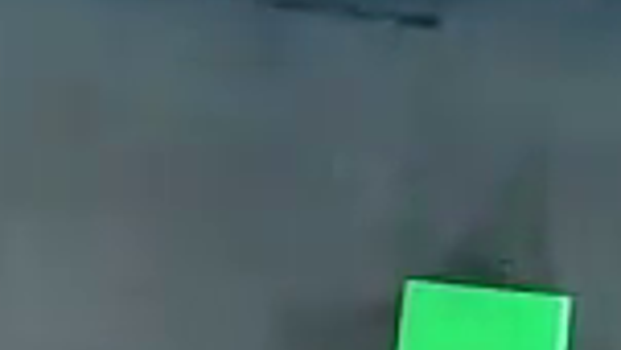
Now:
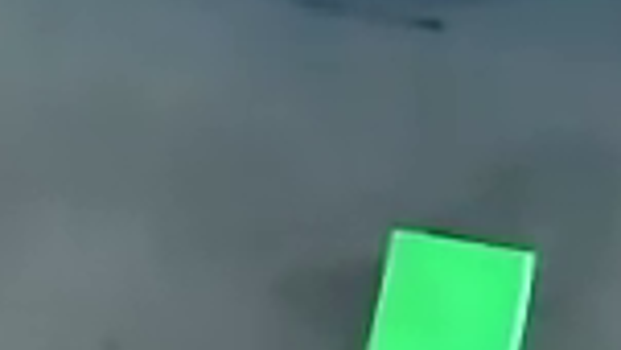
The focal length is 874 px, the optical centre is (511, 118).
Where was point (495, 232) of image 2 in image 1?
[514, 253]
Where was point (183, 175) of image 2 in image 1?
[161, 210]
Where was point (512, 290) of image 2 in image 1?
[547, 340]
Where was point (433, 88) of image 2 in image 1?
[432, 93]
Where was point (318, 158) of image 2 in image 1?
[310, 182]
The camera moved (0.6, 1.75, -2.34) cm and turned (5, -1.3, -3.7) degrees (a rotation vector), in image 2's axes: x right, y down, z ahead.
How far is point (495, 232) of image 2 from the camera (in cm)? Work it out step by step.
Same point in image 1: (514, 253)
Lens distortion: small
With the camera's turn undone = (514, 253) rotated by (-5, 1.3, 3.7) degrees = (523, 333)
Parallax in y = 333 - 232 = 101 px
Pixels from centre = 333 - 118 = 215 px
Depth = (focal length × move down - pixels from centre × move ahead) / parallax = (874 × 1.75 - 215 × (-2.34)) / 101 = (1529.5 - (-503.1)) / 101 = 2032.6 / 101 = 20.1 cm
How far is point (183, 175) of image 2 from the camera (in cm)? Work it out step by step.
Same point in image 1: (161, 210)
Lens distortion: too large to triangulate
Estimated depth ≈ 20.5 cm
